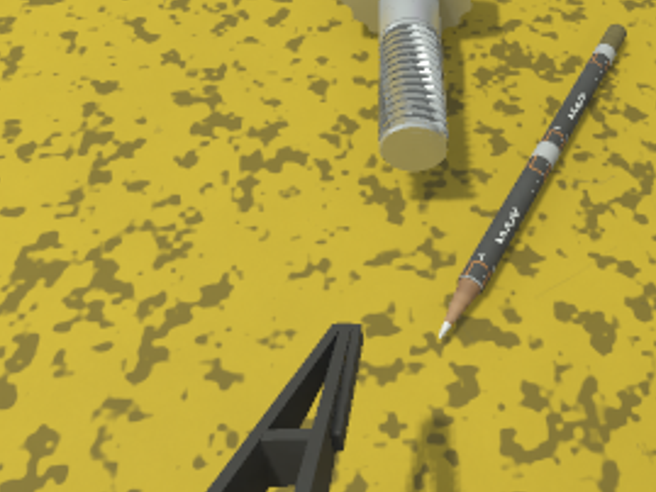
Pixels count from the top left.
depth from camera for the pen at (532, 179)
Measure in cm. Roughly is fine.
The pen at (532, 179) sits about 21 cm away.

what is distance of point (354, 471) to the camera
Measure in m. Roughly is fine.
0.17 m, roughly.

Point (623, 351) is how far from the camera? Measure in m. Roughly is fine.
0.18 m from the camera.

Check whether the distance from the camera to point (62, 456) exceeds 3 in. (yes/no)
yes

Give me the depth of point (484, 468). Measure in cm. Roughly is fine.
Its depth is about 17 cm.

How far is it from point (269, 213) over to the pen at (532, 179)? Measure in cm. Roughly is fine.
Looks like 8 cm.

